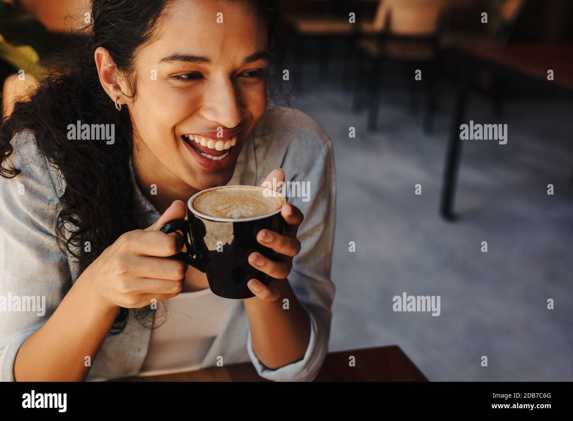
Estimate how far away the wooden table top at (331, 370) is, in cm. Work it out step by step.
Edges: (116, 380), (429, 380)
Real size ≈ 37.2 cm
Apparent size = 429 - 116 = 313 px
Focal length ≈ 550 px
Depth = focal length × real size / apparent size = 550 × 37.2 / 313 = 65.4 cm
